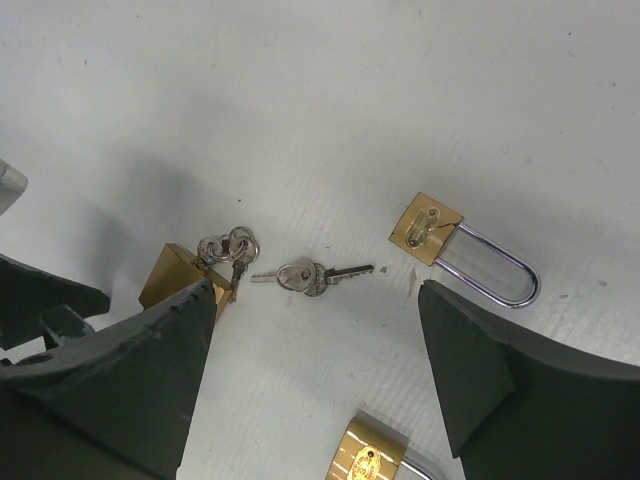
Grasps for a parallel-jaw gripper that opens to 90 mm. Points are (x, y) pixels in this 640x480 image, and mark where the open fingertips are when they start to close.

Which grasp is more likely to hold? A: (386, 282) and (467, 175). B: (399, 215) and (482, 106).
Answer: A

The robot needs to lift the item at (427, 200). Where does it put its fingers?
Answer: [[387, 205], [467, 256]]

